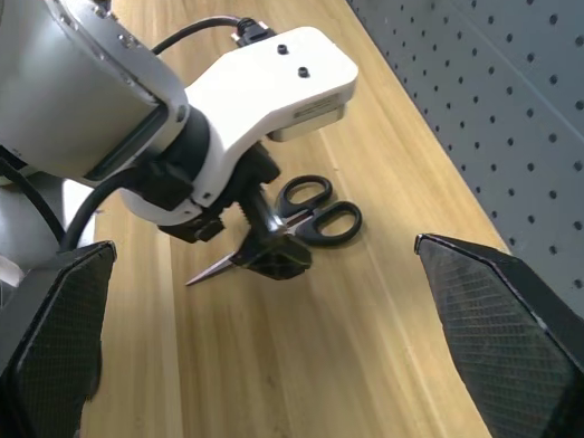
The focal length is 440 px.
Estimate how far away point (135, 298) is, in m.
0.284
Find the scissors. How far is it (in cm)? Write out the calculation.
Position in the image: (304, 218)
Opposite edges: (284, 185), (346, 242)
Size in pixels = sqrt((346 - 284)**2 + (242 - 185)**2) = 84 px
Physical size ~ 6.4 cm
Depth = focal length * physical size / size in pixels = 440 * 6.4 / 84 = 33.5 cm
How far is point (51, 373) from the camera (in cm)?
7.0
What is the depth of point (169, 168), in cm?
18.0
